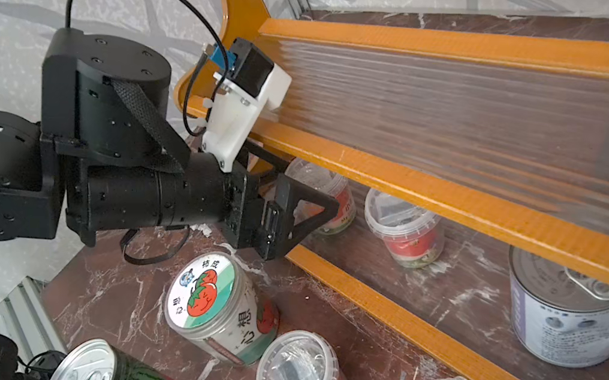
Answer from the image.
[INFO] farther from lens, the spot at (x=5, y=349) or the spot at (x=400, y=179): The spot at (x=5, y=349)
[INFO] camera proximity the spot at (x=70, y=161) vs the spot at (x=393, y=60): The spot at (x=70, y=161)
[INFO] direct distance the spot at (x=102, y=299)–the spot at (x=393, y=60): 499 mm
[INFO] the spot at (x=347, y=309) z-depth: 400 mm
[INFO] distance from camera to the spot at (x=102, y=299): 584 mm
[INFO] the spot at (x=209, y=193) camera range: 337 mm
